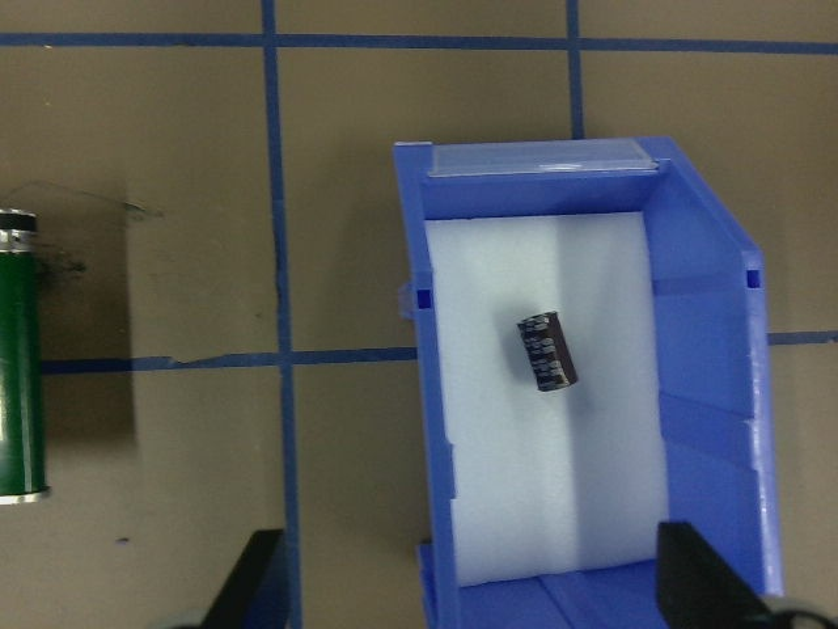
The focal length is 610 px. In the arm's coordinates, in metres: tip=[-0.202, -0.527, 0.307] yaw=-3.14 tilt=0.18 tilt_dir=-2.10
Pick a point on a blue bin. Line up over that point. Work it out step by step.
Blue bin: pixel (709, 282)
Going straight down, the gripper lands at: (403, 415)
Error right in the image ≈ 0.201 m
Error up in the image ≈ 0.092 m
Image right, in the arm's axes = (cos(yaw), sin(yaw)) = (cos(-3.14), sin(-3.14)) = (-1.000, -0.002)
Image up, in the arm's axes = (-sin(yaw), cos(yaw)) = (0.002, -1.000)
Move = error right * image right + error up * image up = 0.201 * (-1.000, -0.002) + 0.092 * (0.002, -1.000) = (-0.201, -0.092) m
Target = tip + move = (-0.202, -0.527) + (-0.201, -0.092) = (-0.403, -0.619) m
Distance to move = sqrt((-0.201)^2 + (-0.092)^2) = 0.221 m
Lined up before the move (within 0.02 m)? 0.221 >= 0.02, so no
